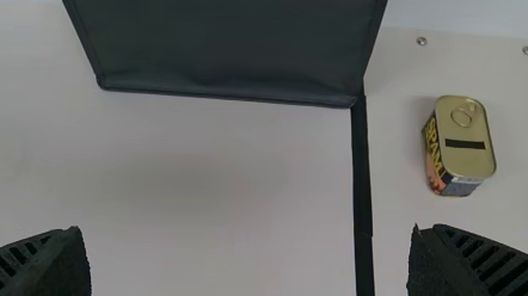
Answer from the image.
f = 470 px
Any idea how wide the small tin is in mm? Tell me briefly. Maybe 65 millimetres.
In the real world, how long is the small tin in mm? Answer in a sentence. My estimate is 106 millimetres.
